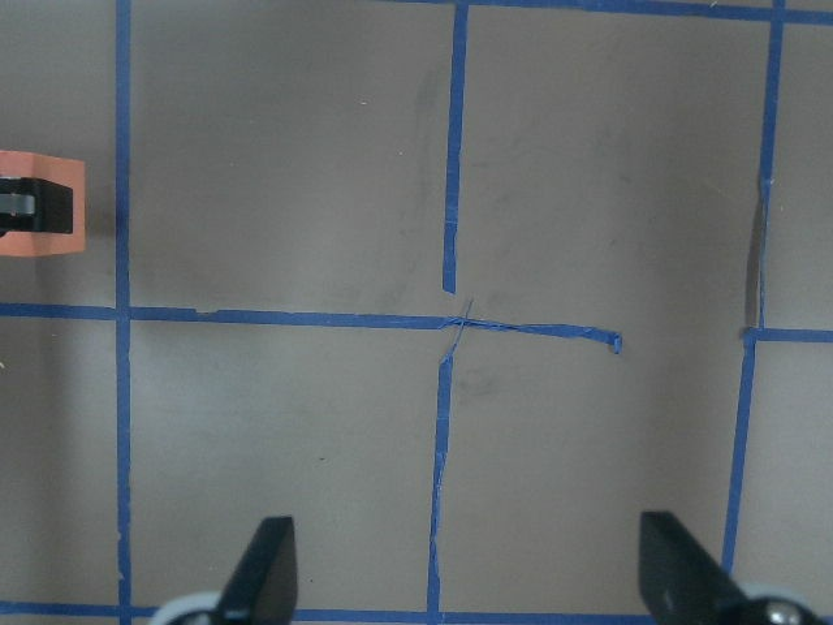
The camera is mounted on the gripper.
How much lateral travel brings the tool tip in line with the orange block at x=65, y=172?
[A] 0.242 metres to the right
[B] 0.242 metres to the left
B
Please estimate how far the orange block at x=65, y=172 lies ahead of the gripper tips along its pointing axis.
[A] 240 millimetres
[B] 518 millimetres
A
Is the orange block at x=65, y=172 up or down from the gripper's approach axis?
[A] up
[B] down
A
